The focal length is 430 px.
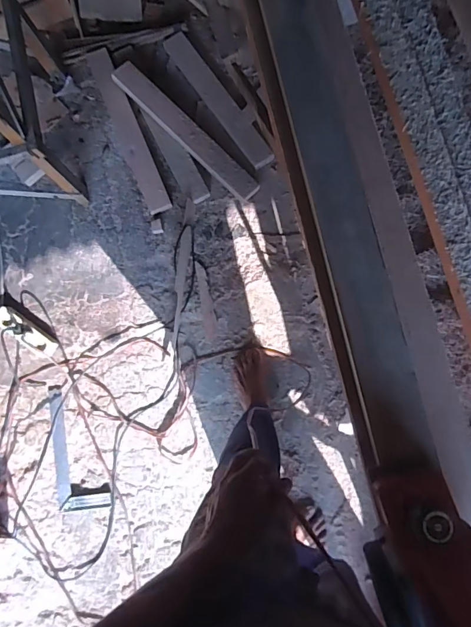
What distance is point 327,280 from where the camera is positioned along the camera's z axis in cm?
58.7

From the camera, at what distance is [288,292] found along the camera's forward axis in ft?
4.131

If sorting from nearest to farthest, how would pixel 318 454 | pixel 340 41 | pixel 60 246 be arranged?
pixel 340 41 < pixel 318 454 < pixel 60 246

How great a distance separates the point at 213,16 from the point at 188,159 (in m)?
0.374

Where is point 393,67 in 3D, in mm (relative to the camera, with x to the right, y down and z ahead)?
(252, -393, 681)

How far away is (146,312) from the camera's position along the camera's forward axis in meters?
1.302

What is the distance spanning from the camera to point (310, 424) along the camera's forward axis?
1224mm

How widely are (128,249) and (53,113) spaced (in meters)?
0.536

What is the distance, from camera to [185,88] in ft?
4.505

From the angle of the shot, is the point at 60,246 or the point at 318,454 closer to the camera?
the point at 318,454

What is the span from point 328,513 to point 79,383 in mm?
813

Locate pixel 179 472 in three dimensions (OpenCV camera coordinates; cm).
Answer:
(-16.2, 46.3, 124.4)

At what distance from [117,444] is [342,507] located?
2.188ft

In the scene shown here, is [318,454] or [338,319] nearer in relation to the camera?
[338,319]

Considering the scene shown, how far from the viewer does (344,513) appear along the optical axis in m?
1.177

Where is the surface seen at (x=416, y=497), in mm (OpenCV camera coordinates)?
(199, 203, 470)

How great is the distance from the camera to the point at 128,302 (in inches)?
51.57

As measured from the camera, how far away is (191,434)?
1.247 m

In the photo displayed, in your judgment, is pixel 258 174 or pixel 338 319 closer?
pixel 338 319

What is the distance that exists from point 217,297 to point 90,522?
0.752 meters

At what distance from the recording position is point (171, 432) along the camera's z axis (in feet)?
4.084

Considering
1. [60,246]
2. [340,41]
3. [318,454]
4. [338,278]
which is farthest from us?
[60,246]

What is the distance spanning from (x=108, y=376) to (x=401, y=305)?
0.960 meters
